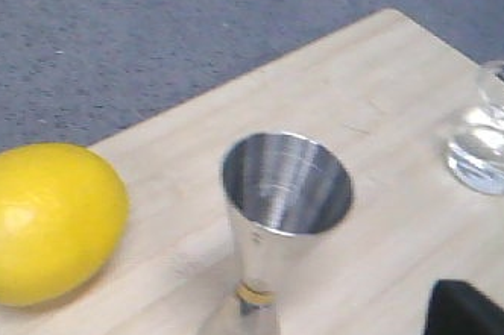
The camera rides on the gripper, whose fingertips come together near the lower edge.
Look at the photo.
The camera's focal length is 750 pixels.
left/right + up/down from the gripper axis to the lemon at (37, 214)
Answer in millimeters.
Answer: left: 68 mm, down: 72 mm
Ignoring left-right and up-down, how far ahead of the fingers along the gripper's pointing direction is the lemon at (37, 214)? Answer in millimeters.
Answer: roughly 174 mm
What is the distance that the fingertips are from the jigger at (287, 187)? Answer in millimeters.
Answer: roughly 160 mm
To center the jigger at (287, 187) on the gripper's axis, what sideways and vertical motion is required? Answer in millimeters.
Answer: right: 30 mm, down: 49 mm
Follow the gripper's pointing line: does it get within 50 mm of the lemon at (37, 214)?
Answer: no
